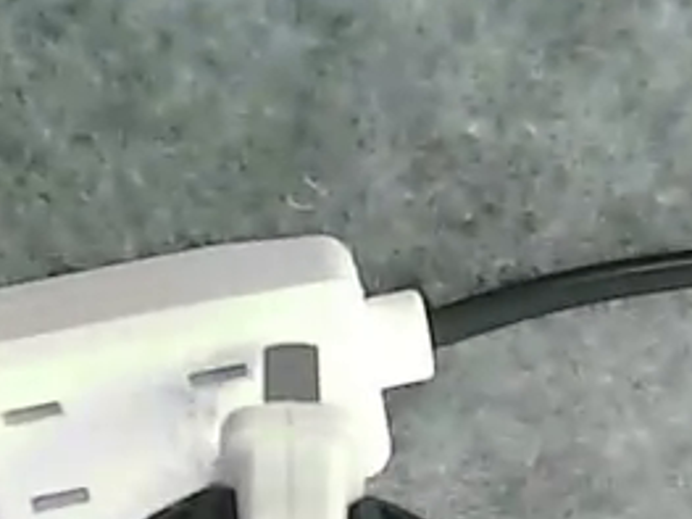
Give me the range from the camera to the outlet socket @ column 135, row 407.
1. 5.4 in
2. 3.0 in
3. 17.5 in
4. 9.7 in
1. 5.4 in
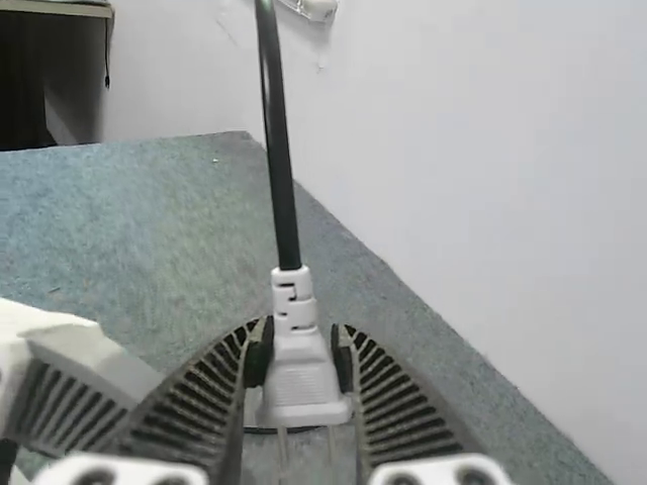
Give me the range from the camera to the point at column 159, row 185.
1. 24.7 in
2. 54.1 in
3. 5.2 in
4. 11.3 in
1. 24.7 in
